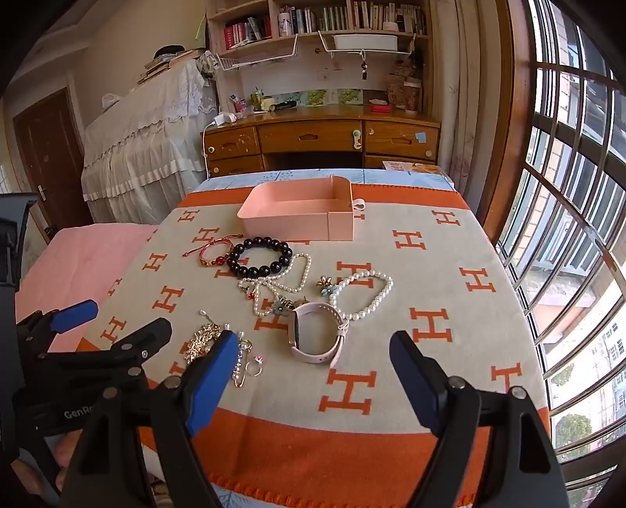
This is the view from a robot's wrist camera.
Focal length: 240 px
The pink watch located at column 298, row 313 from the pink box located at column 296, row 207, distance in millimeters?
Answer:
around 241 mm
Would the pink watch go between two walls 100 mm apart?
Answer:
yes
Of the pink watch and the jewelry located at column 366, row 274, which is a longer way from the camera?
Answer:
the jewelry
